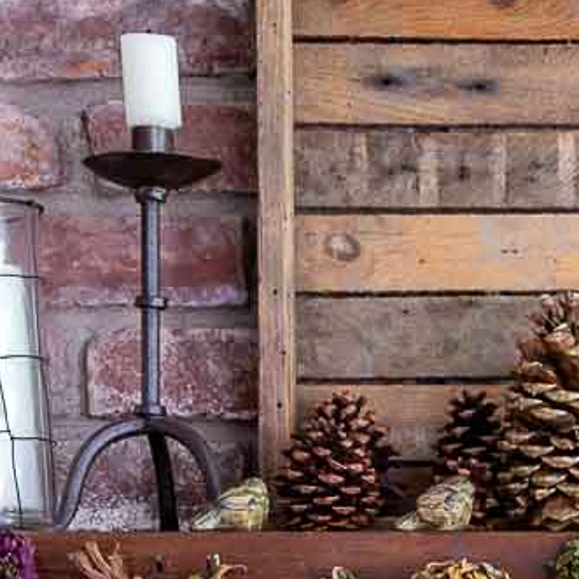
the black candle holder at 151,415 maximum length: 22 cm
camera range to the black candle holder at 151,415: 141 cm
